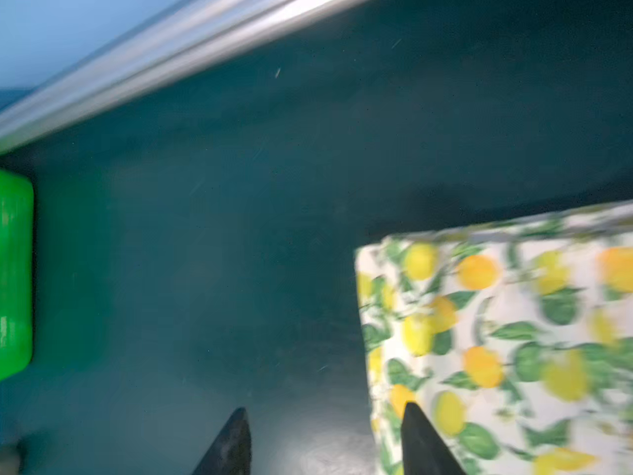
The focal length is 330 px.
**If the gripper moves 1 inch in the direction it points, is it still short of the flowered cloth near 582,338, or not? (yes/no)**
yes

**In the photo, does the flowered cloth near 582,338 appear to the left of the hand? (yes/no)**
no

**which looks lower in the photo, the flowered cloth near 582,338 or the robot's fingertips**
the robot's fingertips

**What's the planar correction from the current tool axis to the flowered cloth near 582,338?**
13.8 cm right and 3.5 cm down

